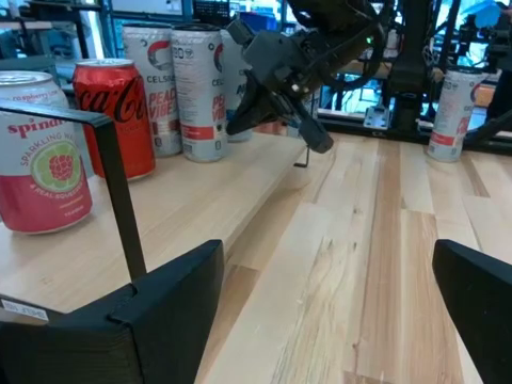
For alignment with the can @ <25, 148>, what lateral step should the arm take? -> 20.2 cm to the left
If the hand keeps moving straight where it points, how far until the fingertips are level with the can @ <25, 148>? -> 13.9 cm
